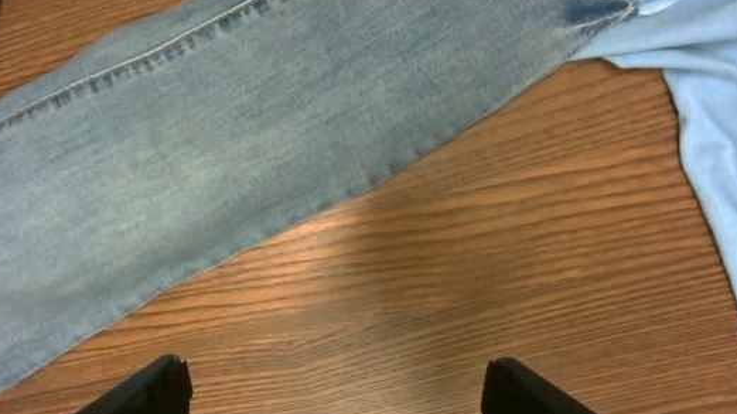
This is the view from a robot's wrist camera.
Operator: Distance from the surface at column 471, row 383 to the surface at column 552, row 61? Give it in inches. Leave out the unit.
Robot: 8.2
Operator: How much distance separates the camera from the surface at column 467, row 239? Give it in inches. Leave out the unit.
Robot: 11.6
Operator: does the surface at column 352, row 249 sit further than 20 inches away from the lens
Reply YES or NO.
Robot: NO
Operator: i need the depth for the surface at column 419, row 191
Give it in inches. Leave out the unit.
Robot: 11.5
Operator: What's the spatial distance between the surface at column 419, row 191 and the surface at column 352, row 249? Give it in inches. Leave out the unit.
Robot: 2.2
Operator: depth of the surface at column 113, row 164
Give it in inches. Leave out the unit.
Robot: 11.6
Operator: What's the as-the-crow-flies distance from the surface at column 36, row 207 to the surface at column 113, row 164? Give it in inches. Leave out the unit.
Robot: 2.6
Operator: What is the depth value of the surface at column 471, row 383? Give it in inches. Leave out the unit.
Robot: 11.9
